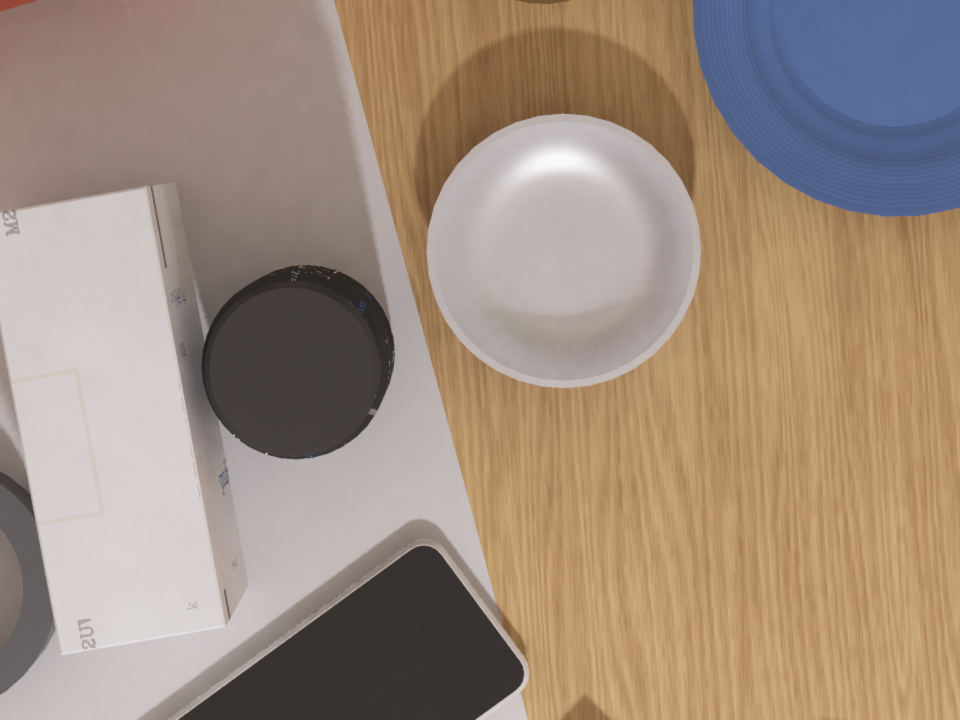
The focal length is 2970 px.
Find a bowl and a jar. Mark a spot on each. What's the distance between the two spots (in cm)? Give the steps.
Bowl: pixel (563, 250), depth ~ 119.9 cm
Jar: pixel (298, 362), depth ~ 111.1 cm
Difference across the image ~ 11.1 cm
Depth difference = 119.9 - 111.1 = 8.8 cm
Distance = sqrt(difference across the image**2 + depth difference**2) = sqrt(11.1**2 + 8.8**2) = 14.2 cm
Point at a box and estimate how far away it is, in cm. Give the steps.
Position in the image: (117, 419)
Edge pixels: (77, 198), (157, 638)
Size in the image = sqrt((157 - 77)**2 + (638 - 198)**2) = 447 px
Physical size ~ 16.6 cm
Depth = focal length * physical size / size in the image = 2970 * 16.6 / 447 = 110.3 cm
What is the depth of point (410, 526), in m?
1.211
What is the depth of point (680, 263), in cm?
118.7
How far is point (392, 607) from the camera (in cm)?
120.5
